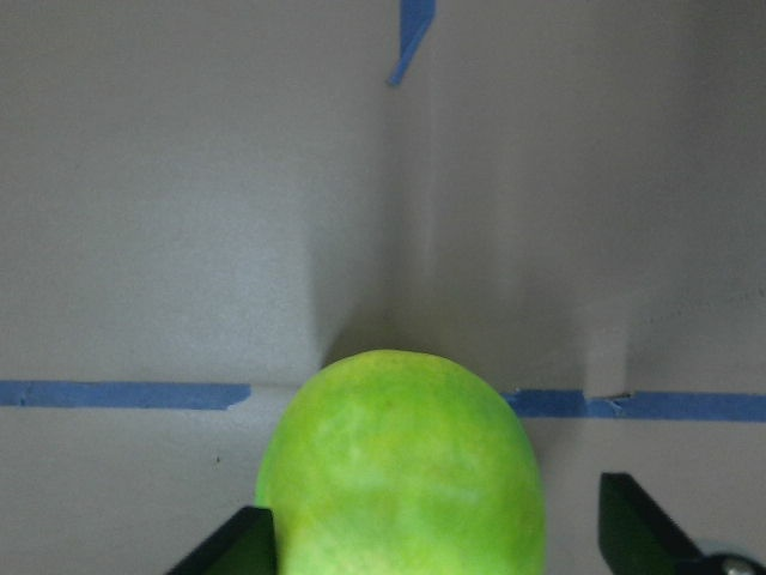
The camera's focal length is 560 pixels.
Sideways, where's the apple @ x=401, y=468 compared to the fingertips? 8 mm left or so.
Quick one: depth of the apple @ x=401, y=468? Depth: 124 mm.
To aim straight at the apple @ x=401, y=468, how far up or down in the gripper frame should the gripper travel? 21 mm up in the wrist view.
